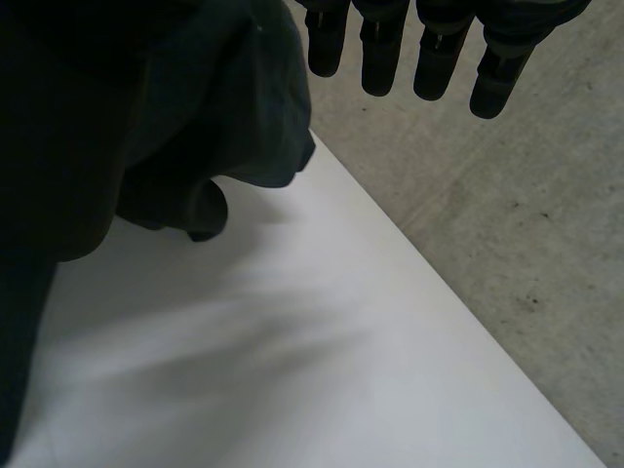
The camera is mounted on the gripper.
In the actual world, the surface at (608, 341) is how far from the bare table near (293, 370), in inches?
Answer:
16.1 in
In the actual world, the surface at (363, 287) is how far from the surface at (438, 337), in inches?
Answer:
4.5 in
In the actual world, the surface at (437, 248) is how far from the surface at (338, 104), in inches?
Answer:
13.1 in
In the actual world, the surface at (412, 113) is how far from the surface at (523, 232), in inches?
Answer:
10.2 in
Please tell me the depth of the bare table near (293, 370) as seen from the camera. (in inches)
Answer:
13.1 in
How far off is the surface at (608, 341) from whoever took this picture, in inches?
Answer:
18.5 in
